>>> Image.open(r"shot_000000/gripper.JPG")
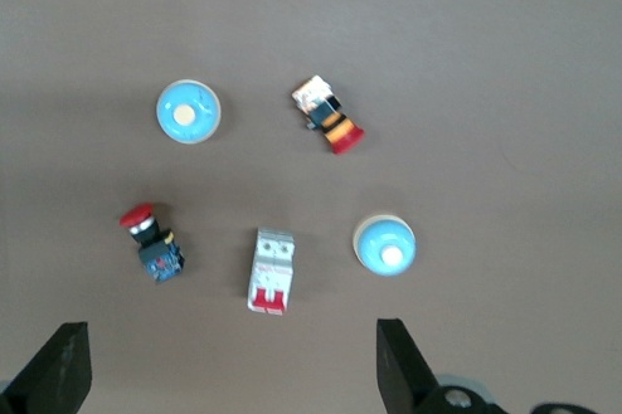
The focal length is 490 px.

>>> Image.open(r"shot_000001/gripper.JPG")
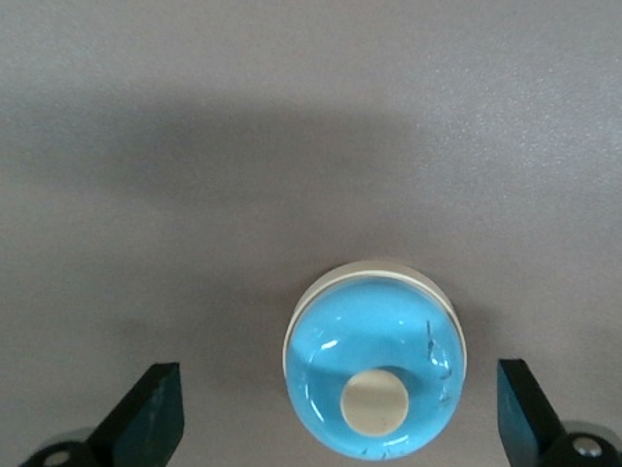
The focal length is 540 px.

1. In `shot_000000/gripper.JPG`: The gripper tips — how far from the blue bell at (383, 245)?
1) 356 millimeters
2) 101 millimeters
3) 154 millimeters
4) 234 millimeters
1
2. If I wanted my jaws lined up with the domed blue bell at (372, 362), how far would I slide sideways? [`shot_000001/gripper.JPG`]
10 millimeters right
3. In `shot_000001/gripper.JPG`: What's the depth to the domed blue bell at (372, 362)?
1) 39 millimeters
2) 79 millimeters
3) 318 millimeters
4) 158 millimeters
4
